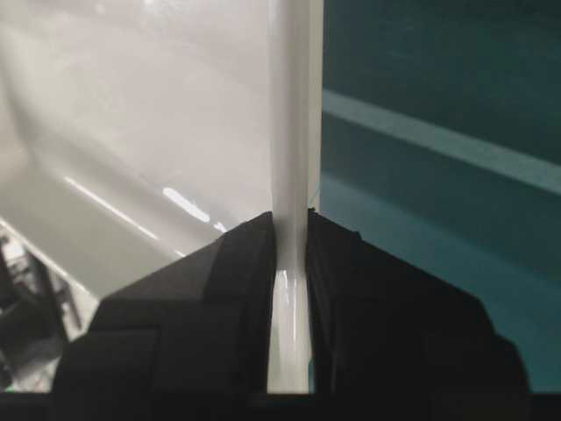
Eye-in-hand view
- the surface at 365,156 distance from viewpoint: 29.3 centimeters
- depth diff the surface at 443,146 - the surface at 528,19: 5.0 centimeters
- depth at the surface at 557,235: 24.2 centimeters
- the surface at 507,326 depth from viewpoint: 28.2 centimeters
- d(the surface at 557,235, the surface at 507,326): 6.2 centimeters
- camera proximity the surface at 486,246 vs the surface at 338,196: the surface at 486,246
